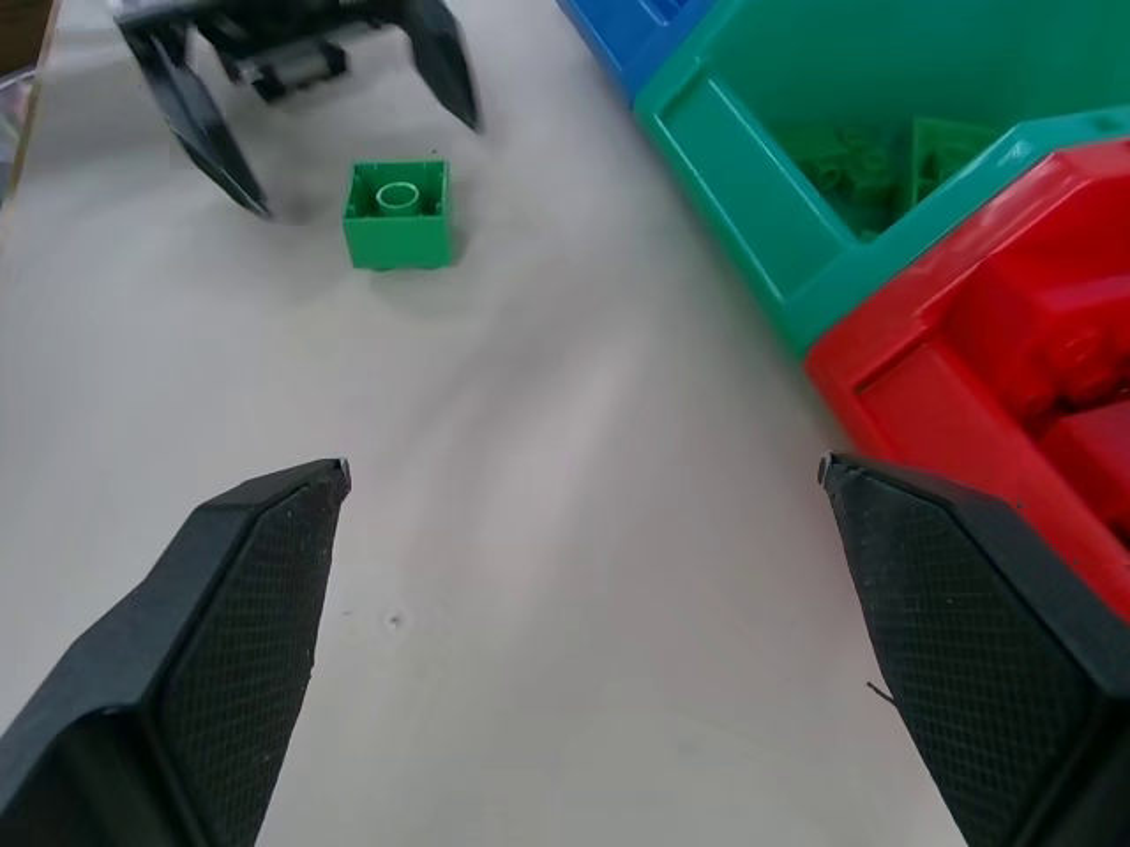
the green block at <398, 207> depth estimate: 22 cm.
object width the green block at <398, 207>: 3 cm.
